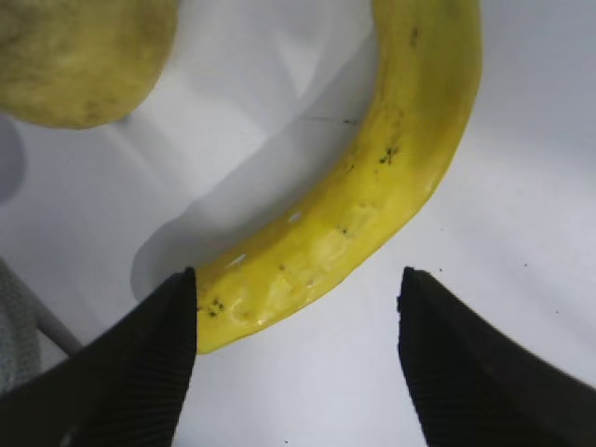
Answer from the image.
From the viewpoint of this shot, is the pear at [85, 56] under 25cm away? Yes or no?
Answer:
Yes.
The spot at [276, 194] or the banana at [372, 186]: which one is farther away from the camera?
Answer:
The spot at [276, 194].
What's the range from the camera to the spot at [480, 253]?
Answer:
19.7cm.
Let me check the distance from the banana at [372, 186] to the pear at [85, 56].
Answer:
9.6cm.
I'm wondering how far the spot at [276, 194] is from the spot at [480, 253].
Answer:
9.2cm.
Estimate the camera's range to the spot at [65, 18].
Answer:
12.3cm.
